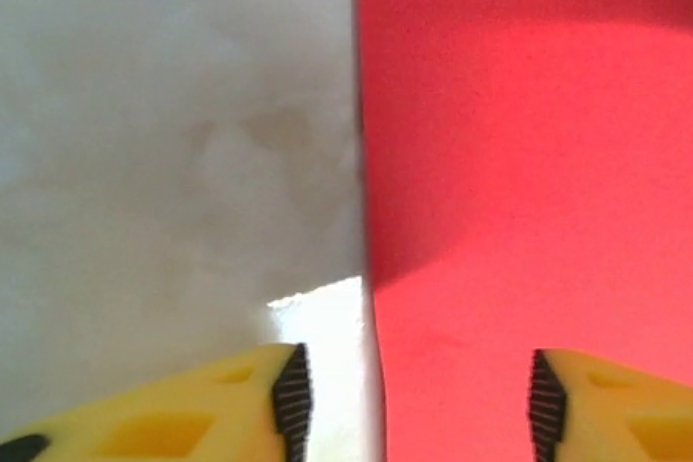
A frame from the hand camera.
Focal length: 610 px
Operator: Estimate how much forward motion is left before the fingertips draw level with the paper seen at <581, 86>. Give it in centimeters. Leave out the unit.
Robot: 4.4
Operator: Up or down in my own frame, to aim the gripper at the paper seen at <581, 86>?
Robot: up
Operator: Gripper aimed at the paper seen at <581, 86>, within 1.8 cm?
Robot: No
